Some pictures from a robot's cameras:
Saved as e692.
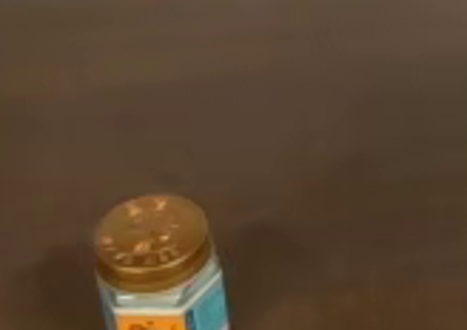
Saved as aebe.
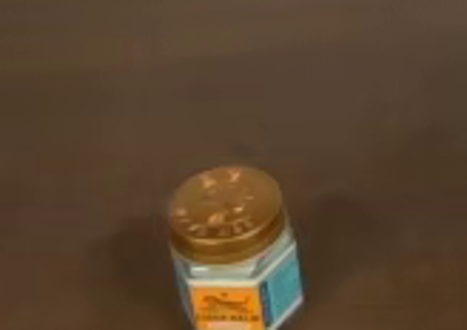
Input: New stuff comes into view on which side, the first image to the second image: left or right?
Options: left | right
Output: left
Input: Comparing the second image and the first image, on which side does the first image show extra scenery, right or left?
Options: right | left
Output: right
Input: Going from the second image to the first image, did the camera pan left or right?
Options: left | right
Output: right
